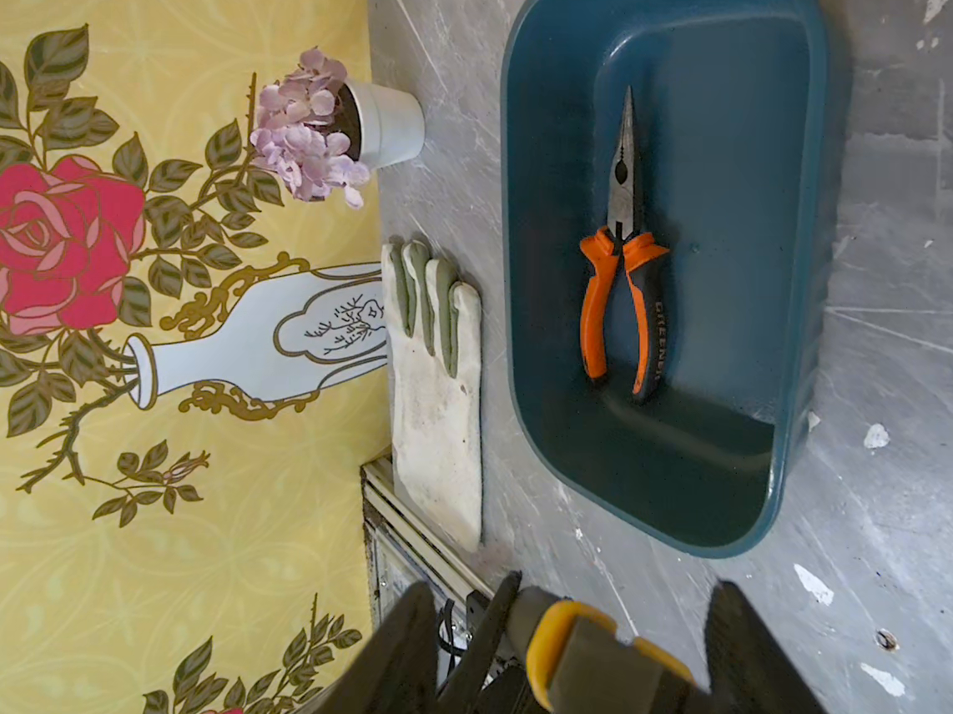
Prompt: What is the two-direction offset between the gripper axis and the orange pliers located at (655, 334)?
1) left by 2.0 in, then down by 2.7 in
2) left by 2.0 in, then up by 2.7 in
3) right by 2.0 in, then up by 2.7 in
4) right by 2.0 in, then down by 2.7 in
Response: 4

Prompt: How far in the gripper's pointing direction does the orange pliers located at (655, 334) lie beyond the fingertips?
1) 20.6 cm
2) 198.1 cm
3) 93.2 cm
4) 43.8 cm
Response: 1

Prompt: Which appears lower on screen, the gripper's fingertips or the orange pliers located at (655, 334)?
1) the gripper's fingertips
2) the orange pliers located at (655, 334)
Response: 1

